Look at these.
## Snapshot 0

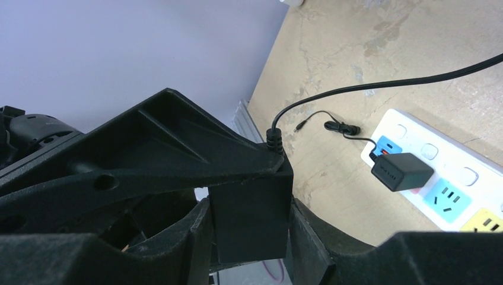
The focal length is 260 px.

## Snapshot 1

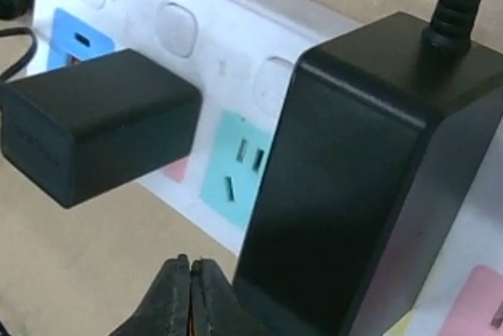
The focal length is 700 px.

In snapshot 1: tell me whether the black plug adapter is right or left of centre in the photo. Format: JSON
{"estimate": "left"}
